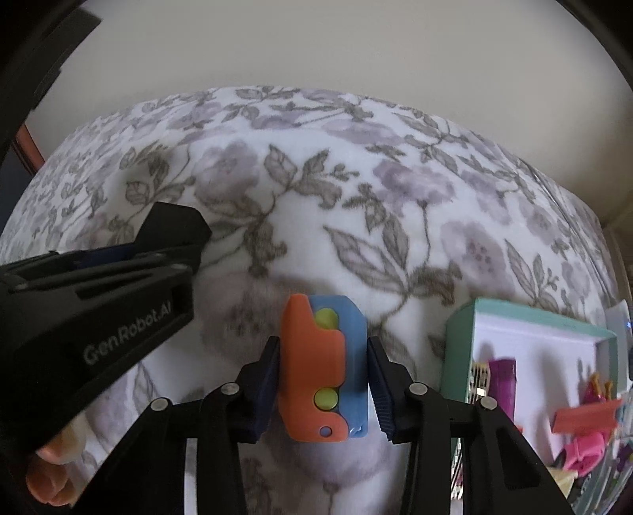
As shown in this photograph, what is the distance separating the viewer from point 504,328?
12.6 cm

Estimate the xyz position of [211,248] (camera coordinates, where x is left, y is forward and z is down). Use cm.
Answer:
(7.2, 14.9, -2.0)

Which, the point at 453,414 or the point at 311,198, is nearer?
the point at 453,414

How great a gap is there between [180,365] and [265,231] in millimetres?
100

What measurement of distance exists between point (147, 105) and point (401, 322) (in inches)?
20.21

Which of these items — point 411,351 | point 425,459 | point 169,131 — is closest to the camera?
point 425,459

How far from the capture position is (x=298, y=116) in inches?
8.47

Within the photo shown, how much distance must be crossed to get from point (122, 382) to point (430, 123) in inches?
14.93

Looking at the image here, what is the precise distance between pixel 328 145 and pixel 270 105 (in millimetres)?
112

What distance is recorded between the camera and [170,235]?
0.122 meters

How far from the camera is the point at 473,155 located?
207 mm

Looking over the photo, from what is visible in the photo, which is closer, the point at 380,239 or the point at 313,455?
the point at 313,455

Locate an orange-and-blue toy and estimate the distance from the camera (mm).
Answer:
(323, 367), 101 mm

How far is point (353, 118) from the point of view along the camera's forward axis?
21.5cm

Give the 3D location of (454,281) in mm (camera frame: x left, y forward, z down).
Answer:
(-88, 144, 2)

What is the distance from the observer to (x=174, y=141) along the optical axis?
204 millimetres

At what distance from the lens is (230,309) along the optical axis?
133mm

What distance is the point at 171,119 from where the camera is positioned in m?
0.229
